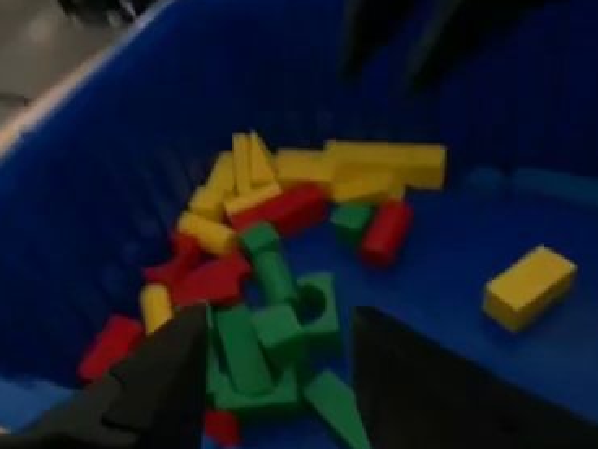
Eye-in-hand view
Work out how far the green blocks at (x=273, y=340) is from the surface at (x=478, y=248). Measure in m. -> 0.210 meters
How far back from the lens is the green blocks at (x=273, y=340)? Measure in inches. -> 15.3 inches
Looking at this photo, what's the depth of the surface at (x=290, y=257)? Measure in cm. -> 51.8 centimeters
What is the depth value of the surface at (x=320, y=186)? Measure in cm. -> 53.7 centimeters
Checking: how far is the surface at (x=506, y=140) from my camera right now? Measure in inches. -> 18.4 inches
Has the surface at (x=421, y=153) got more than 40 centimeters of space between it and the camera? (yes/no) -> yes
